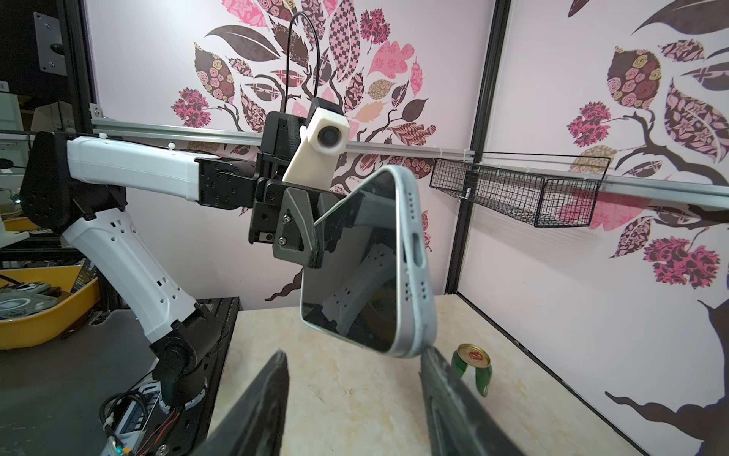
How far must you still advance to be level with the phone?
about 2.6cm

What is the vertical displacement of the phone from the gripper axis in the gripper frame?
0.5cm up

